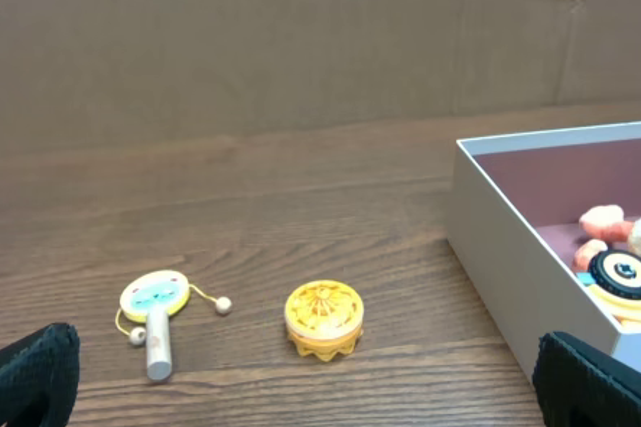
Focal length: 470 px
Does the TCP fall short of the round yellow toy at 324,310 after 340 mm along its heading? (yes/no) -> no
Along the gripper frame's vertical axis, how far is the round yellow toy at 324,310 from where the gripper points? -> down: 137 mm
